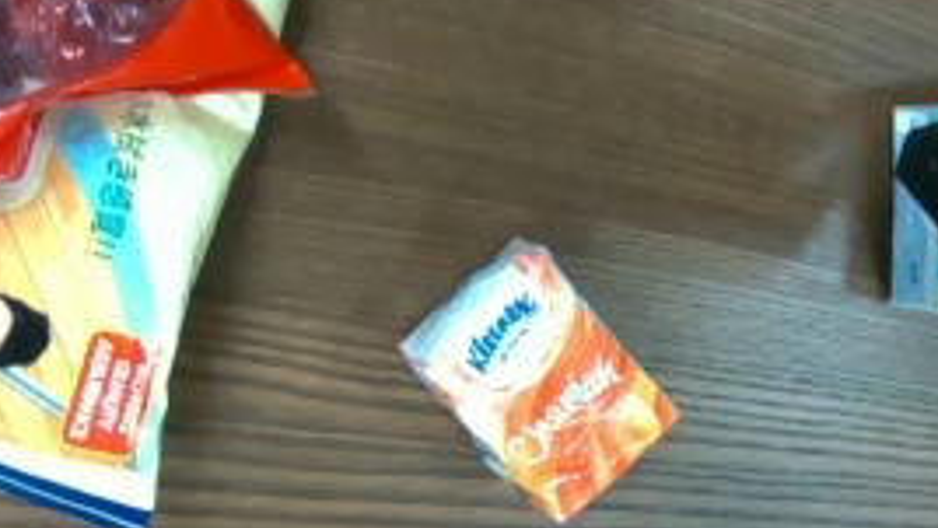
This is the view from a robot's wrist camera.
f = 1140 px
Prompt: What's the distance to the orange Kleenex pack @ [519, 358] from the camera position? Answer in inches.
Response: 13.0 in

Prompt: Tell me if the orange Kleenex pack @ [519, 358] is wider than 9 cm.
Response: Nope

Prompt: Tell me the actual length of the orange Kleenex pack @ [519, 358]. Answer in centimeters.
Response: 7.4 cm

